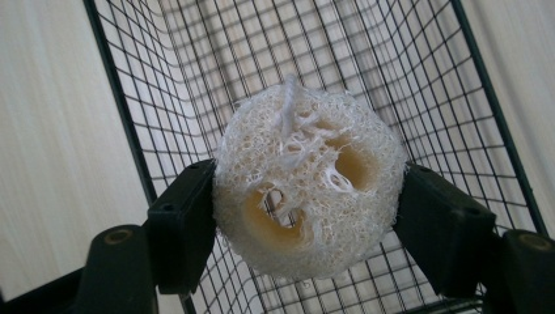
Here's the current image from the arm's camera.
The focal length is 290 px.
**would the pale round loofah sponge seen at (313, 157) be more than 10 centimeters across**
no

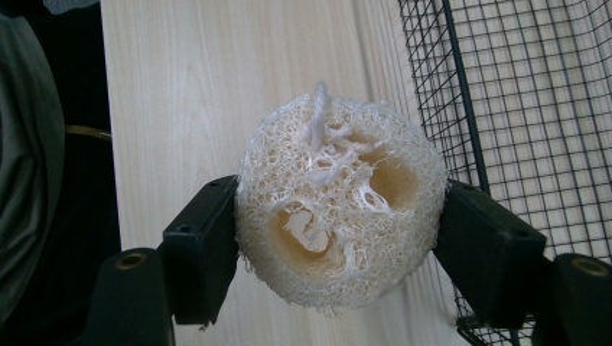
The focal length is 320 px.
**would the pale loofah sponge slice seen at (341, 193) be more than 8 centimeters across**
no

